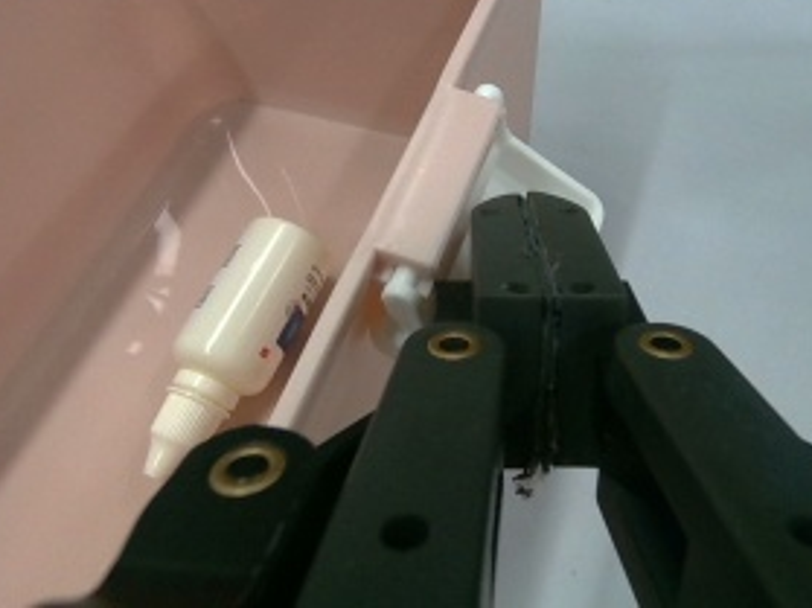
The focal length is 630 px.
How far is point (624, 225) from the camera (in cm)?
23.9
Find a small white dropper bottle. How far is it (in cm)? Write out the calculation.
Location: (237, 333)
Endpoints: (158, 478), (299, 224)
Size in pixels = √((299 - 158)² + (478 - 224)²) = 291 px
Physical size ≈ 8.7 cm
Distance = focal length × physical size / size in pixels = 630 × 8.7 / 291 = 18.8 cm
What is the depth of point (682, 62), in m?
0.284
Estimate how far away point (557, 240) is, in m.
0.100
